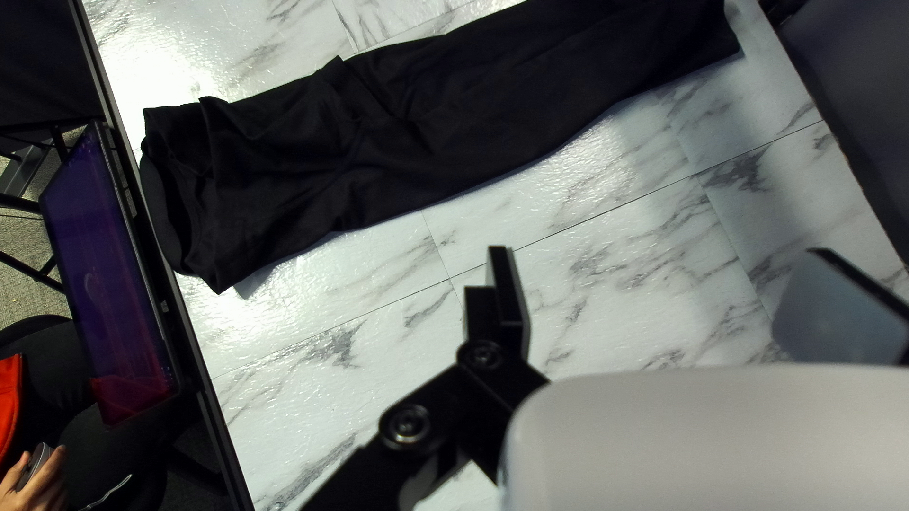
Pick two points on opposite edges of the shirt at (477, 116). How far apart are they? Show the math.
Actual span ≈ 70.6 cm
Endpoints: (152, 209), (737, 43)
Span in the image = √((737 − 152)² + (209 − 43)²) = 608 px
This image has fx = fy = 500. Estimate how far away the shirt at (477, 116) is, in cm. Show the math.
Distance = focal length × actual span ÷ span in the image = 500 × 70.6 ÷ 608 = 58.1 cm
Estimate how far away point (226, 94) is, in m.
0.630
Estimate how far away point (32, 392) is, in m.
0.911
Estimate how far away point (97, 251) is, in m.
0.647
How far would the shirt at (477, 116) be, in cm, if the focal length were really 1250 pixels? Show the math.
Distance = focal length × actual span ÷ span in the image = 1250 × 70.6 ÷ 608 = 145.1 cm
